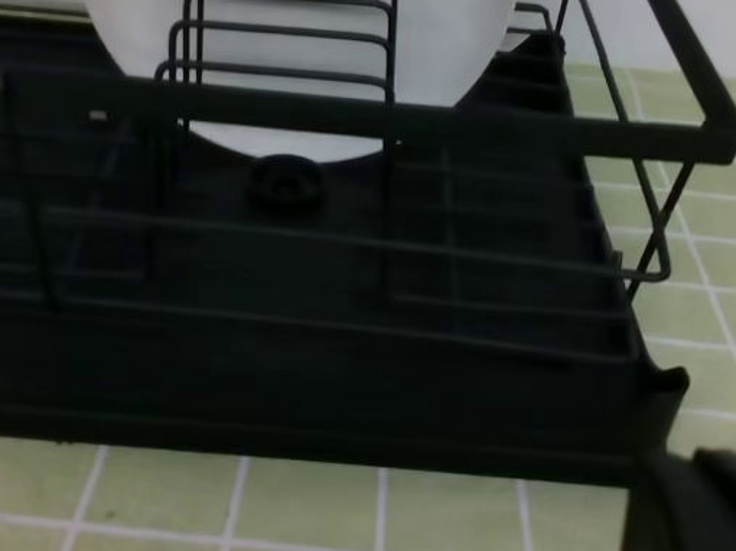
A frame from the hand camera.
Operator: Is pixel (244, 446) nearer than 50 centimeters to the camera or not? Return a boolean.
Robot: true
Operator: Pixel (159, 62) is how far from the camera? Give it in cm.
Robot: 47.4 centimeters from the camera.
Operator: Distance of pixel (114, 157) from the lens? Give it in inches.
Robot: 17.8 inches from the camera.
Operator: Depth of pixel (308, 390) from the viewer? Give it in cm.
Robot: Around 34.3 centimeters.
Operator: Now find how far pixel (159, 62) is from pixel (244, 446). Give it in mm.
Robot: ~241 millimeters
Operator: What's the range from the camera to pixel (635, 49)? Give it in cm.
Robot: 65.3 centimeters.
